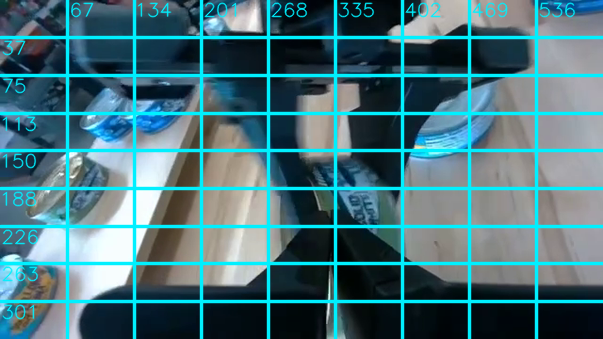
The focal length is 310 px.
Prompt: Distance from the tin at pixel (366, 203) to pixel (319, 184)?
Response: ~2.0 cm

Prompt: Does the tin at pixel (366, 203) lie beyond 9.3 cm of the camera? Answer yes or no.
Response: yes

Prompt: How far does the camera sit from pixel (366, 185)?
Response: ~12.4 cm

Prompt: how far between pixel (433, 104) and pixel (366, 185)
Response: ~4.6 cm

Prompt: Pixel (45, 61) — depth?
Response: ~290.5 cm

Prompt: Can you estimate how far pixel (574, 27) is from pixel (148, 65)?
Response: ~30.1 cm

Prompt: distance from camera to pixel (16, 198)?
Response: ~293.2 cm

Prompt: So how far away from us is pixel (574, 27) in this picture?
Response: ~23.2 cm

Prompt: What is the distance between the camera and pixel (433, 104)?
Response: ~13.0 cm

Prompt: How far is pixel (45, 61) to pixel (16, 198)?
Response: ~135.1 cm

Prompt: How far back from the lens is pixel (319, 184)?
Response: ~12.3 cm

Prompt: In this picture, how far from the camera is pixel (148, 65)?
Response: ~9.6 cm

